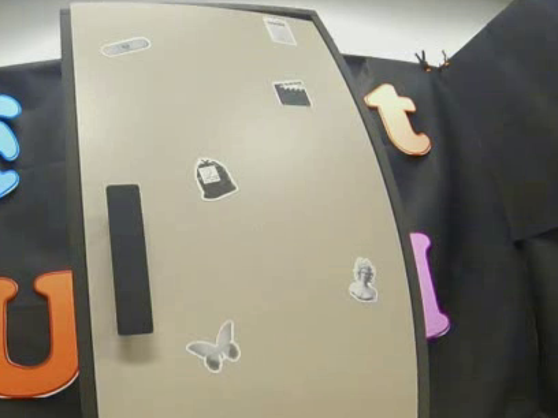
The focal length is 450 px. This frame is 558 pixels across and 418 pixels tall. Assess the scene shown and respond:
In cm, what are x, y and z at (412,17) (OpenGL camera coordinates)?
(67.7, 95.3, -172.2)

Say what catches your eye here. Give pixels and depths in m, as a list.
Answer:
- black handle [130,258]: 0.354 m
- cabinet [246,333]: 0.388 m

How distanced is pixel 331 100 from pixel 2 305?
74.6 centimetres

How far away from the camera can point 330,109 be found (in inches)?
21.36

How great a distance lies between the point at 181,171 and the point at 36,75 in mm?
864

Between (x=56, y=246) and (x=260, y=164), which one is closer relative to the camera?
(x=260, y=164)

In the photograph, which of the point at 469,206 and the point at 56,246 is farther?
the point at 469,206

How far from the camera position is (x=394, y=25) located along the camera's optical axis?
5.525 ft

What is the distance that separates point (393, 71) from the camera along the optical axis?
127.4cm

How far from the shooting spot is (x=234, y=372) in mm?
369

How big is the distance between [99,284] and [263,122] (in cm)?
27.4

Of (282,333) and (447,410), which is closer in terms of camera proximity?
(282,333)

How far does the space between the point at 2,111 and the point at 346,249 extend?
0.933m

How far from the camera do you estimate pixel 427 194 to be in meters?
1.120

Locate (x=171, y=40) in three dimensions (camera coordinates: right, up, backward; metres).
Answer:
(-0.112, 0.241, -0.501)

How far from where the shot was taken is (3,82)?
3.181 feet

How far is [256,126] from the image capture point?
48.7 centimetres

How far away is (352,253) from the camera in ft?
1.544
